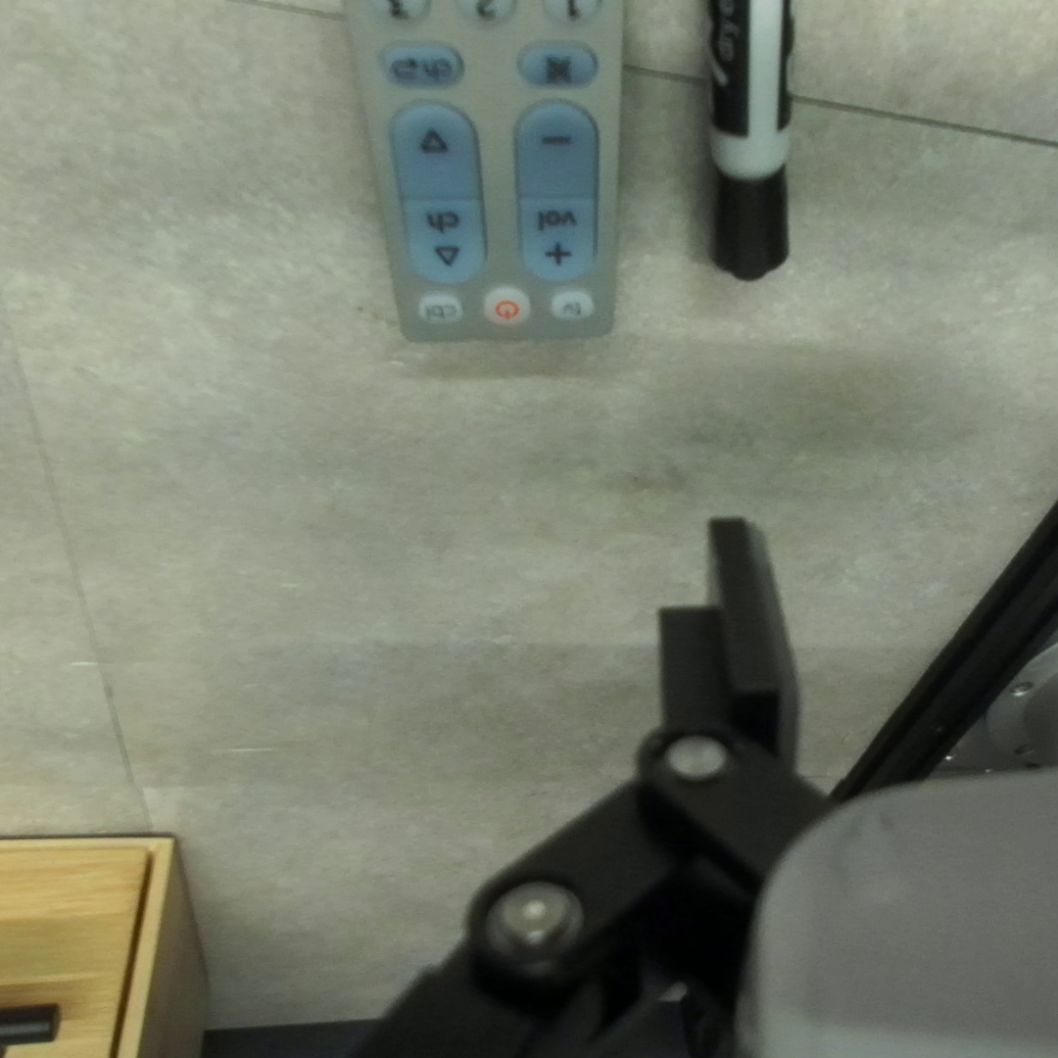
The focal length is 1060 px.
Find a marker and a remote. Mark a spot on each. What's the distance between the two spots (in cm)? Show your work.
Marker: pixel (750, 160), depth ≈ 21.3 cm
Remote: pixel (489, 74), depth ≈ 18.6 cm
Gap in the image plane ≈ 4.8 cm
Depth gap = 21.3 − 18.6 = 2.7 cm
Total distance = √(gap in the image plane² + depth gap²) = √(4.8² + 2.7²) = 5.5 cm
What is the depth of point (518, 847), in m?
0.485
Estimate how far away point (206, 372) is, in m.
0.257
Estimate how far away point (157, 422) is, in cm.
26.7
